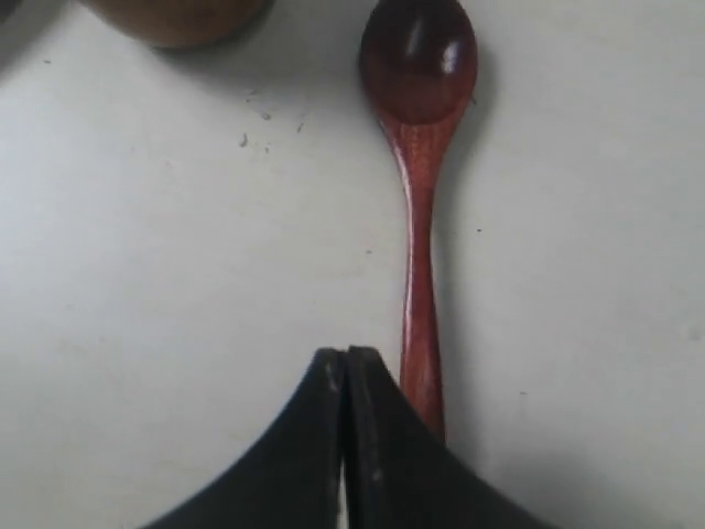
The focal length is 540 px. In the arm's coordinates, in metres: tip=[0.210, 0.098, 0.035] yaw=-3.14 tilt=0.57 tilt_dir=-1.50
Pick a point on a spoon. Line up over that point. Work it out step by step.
Spoon: at (420, 44)
Where the gripper would land: (352, 378)
Error right in the picture ≈ 0.022 m
Error up in the picture ≈ 0.112 m
Picture right, in the arm's axes = (cos(yaw), sin(yaw)) = (cos(-3.14), sin(-3.14)) = (-1.000, -0.002)
Picture up, in the arm's axes = (-sin(yaw), cos(yaw)) = (0.002, -1.000)
Move = error right × picture right + error up × picture up = 0.022 × (-1.000, -0.002) + 0.112 × (0.002, -1.000) = (-0.022, -0.112) m
New position = tip + move = (0.210, 0.098) + (-0.022, -0.112) = (0.188, -0.014) m
Length of the move = √((-0.022)² + (-0.112)²) = 0.114 m
Lined up before the move (within 0.02 m)? 0.114 ≥ 0.02, so no
